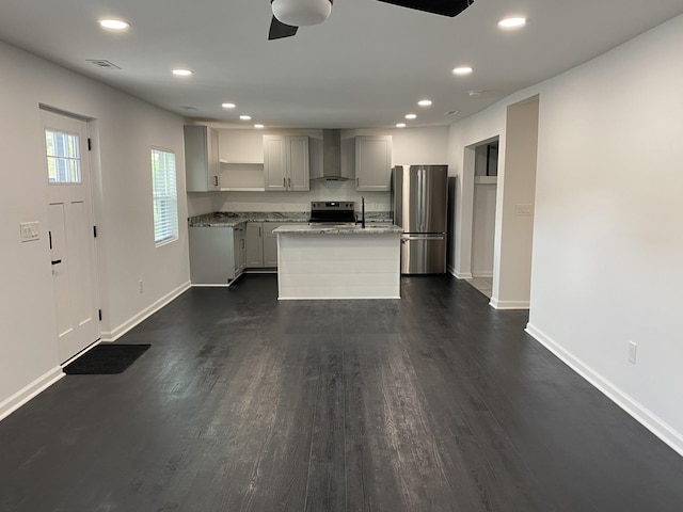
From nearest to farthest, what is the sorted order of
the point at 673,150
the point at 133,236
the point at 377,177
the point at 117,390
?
the point at 673,150
the point at 117,390
the point at 133,236
the point at 377,177

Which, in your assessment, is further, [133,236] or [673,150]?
[133,236]

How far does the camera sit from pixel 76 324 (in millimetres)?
4020

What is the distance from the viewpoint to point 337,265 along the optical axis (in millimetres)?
6133

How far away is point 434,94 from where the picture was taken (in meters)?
4.96

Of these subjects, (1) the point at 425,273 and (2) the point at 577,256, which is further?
(1) the point at 425,273

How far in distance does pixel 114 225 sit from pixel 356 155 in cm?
441

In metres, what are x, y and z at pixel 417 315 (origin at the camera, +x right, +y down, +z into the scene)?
(0.88, 0.68, 5.35)

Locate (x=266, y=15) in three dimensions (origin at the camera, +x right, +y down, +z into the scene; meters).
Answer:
(-0.41, -1.31, 2.54)

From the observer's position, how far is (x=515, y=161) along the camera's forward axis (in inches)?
208

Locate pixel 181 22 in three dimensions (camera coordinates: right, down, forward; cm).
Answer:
(-91, -132, 265)

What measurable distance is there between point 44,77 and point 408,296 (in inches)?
182

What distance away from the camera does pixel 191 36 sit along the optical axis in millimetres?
2885

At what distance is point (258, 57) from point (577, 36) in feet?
6.99

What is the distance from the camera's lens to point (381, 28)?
2744mm

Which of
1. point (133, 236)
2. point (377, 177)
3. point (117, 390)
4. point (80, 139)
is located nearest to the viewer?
point (117, 390)

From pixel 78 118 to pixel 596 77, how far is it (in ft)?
13.8

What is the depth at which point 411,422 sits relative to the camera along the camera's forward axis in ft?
9.49

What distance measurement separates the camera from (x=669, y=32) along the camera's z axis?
268cm

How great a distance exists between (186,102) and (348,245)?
2.59m

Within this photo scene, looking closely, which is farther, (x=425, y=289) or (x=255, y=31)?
(x=425, y=289)

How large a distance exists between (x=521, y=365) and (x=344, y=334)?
1.67m

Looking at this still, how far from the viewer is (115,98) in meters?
4.56
